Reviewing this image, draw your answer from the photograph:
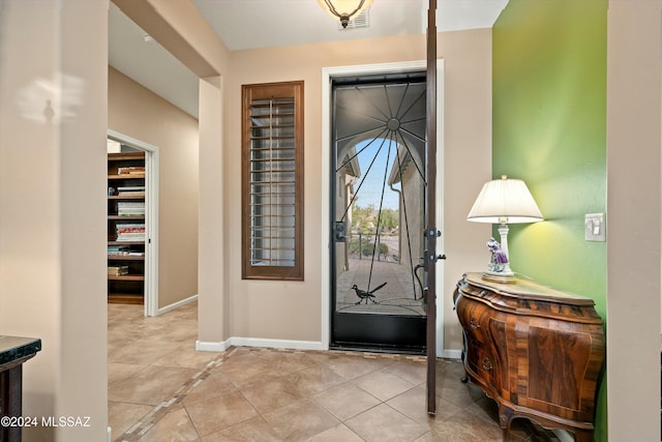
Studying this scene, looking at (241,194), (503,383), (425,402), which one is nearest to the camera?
(503,383)

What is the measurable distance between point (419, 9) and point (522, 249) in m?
2.01

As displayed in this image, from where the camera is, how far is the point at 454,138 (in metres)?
2.55

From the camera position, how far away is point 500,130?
2381mm

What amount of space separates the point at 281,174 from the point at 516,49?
6.98 feet

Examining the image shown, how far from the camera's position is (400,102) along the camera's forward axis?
2.73 m

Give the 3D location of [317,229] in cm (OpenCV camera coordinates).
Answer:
(-13, 8, 273)

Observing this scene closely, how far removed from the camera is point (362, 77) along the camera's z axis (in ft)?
9.04

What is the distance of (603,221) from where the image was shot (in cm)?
129

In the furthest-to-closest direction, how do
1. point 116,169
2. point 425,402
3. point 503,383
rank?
point 116,169
point 425,402
point 503,383

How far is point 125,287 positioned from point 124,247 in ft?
2.08

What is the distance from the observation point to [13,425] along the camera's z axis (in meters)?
0.86

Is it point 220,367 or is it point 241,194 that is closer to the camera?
point 220,367

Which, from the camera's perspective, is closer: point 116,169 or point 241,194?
point 241,194

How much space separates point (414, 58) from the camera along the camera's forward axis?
102 inches

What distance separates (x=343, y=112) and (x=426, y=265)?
1759 mm

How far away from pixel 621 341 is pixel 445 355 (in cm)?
223

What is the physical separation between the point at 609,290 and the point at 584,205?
106 cm

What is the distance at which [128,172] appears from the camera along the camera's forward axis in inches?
173

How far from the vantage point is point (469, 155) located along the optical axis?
8.33ft

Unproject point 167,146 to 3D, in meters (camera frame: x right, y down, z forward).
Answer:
(-2.35, -1.07, 4.14)

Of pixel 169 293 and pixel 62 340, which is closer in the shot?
pixel 62 340

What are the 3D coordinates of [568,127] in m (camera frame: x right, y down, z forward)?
(1.28, -0.50, 1.56)
